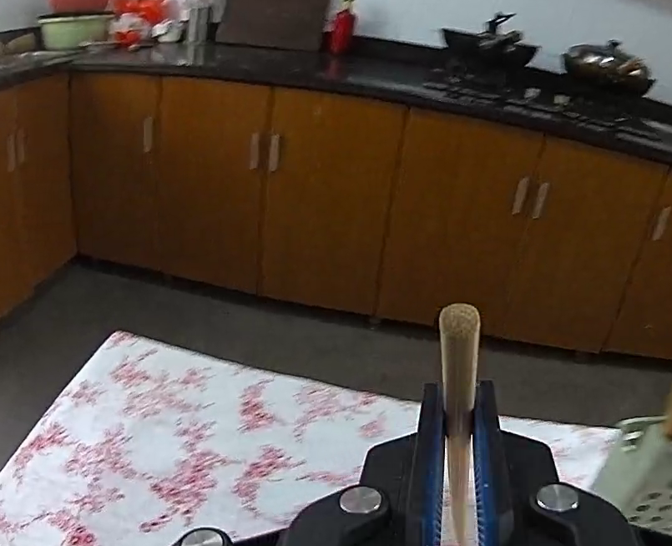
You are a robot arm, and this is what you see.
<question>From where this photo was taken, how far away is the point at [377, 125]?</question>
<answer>~133 cm</answer>
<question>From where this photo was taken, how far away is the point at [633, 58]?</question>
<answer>~126 cm</answer>
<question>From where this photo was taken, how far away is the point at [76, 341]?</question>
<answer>~142 cm</answer>
